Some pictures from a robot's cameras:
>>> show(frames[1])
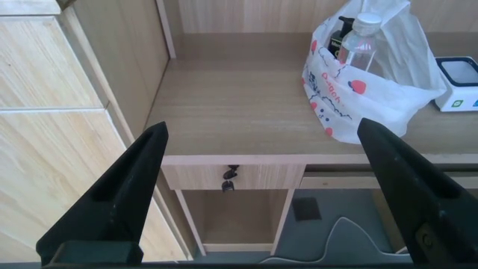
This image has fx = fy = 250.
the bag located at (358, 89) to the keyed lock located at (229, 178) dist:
11.0 inches.
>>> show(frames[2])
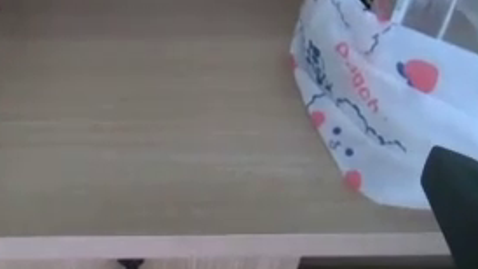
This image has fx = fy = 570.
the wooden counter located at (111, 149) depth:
19.2 inches.
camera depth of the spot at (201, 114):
21.0 inches.
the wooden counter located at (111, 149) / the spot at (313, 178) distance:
6.8 inches.
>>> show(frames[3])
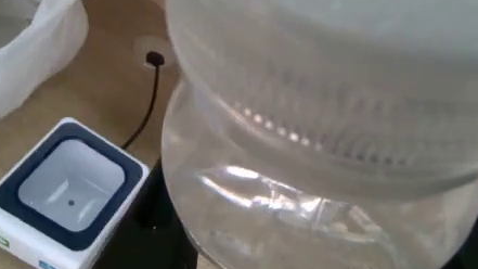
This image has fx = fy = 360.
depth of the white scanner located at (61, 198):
11.3 inches.
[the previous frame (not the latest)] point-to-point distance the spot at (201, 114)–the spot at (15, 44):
8.4 inches.
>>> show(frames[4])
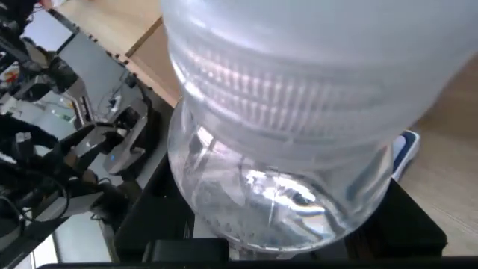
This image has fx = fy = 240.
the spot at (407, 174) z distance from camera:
18.0 inches.
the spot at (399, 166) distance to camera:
16.0 inches.
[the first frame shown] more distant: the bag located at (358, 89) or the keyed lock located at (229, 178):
The keyed lock.
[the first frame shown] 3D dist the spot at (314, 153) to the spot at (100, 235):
16.2 inches.
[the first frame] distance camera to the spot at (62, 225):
2.9 inches.
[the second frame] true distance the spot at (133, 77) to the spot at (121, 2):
5.2 inches.
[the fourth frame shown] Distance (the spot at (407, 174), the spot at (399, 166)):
3.0 inches.
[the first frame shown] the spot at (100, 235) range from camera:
2.8 inches.
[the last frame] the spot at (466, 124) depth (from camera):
17.4 inches.
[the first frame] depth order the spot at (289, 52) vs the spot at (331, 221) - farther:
The spot at (331, 221).
